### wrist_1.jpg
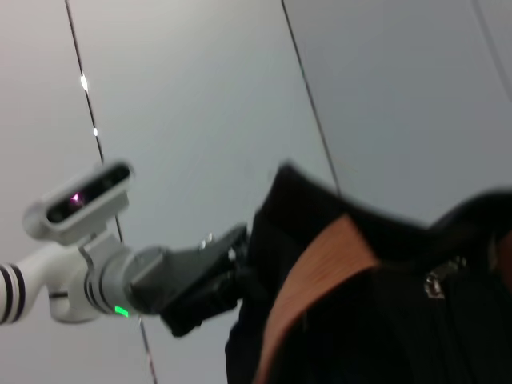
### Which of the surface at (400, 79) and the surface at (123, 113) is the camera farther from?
The surface at (123, 113)

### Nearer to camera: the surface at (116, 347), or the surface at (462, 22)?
The surface at (462, 22)

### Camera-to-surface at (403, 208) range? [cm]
75.5cm

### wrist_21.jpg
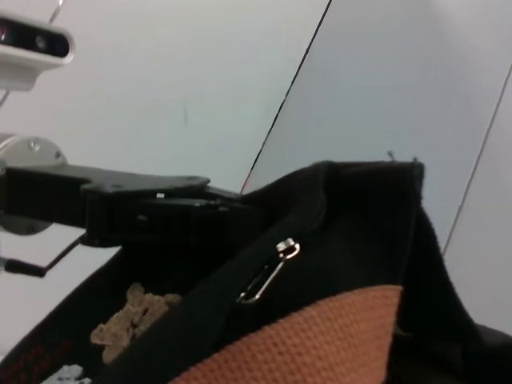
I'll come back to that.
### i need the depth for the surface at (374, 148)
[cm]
67.0cm

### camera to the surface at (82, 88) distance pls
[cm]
68.3cm

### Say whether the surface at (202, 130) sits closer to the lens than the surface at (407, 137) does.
No

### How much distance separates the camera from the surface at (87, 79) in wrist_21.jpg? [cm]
68.5cm

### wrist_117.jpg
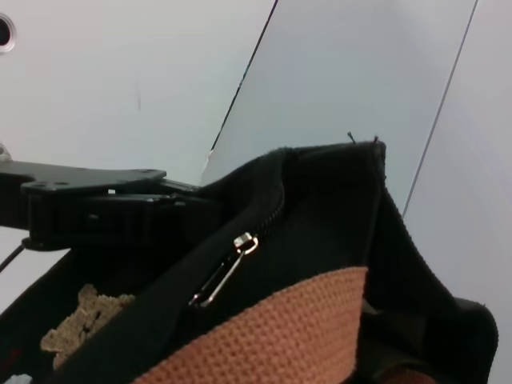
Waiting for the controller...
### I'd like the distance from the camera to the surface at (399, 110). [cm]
63.5cm

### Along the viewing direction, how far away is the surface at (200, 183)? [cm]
81.1cm

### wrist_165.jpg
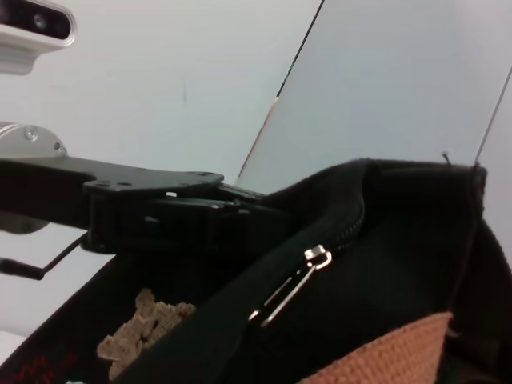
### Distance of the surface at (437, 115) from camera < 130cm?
Yes

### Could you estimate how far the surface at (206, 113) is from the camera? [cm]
75.2cm

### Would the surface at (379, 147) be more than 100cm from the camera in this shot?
No

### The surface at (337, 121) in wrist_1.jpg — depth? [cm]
83.3cm

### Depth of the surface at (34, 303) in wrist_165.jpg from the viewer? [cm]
69.5cm

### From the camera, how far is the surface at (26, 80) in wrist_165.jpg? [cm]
63.1cm

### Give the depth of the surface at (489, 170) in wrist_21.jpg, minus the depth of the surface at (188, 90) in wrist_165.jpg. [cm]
-15.5cm

